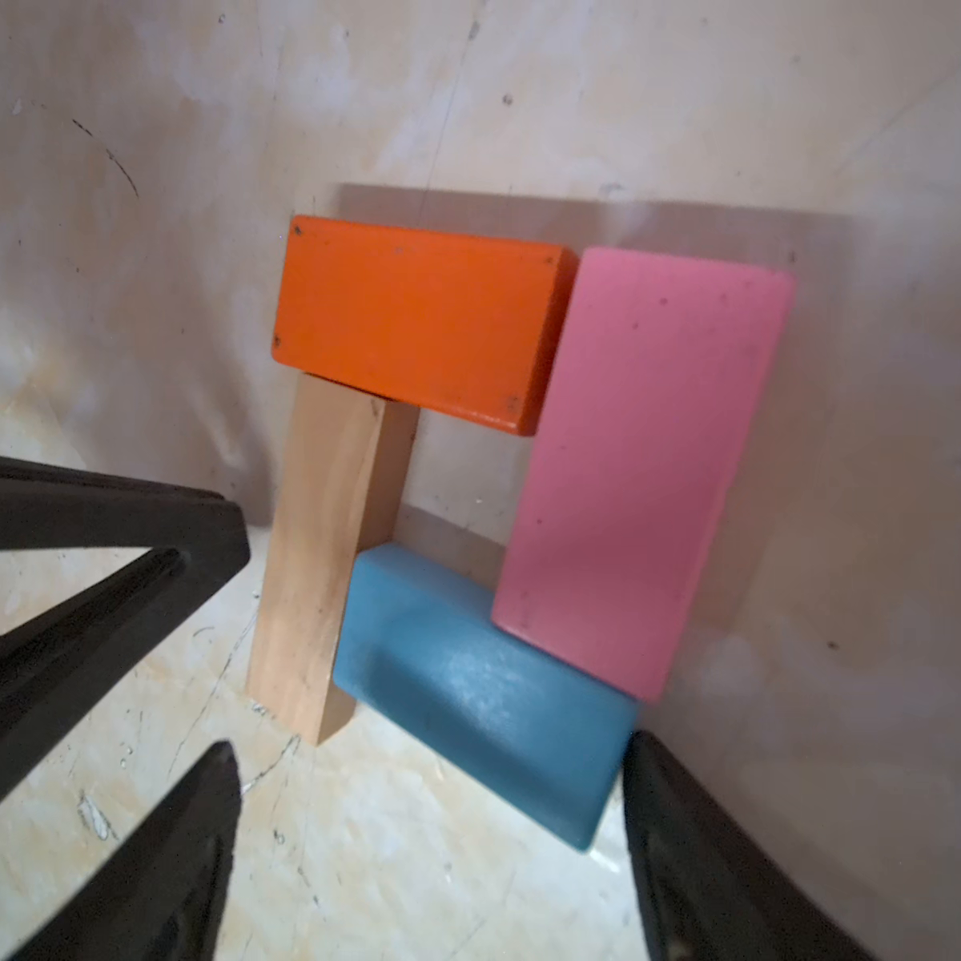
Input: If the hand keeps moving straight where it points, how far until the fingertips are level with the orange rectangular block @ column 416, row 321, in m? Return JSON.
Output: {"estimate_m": 0.036}
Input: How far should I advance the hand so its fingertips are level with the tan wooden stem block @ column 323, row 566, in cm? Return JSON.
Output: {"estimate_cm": 3.4}
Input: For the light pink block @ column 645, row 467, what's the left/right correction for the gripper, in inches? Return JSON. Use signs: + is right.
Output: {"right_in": 1.3}
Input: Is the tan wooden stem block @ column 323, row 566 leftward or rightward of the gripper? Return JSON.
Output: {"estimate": "left"}
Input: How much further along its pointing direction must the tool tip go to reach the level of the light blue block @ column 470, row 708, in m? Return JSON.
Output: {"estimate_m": 0.008}
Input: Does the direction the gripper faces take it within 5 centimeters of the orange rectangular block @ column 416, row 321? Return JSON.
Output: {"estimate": false}
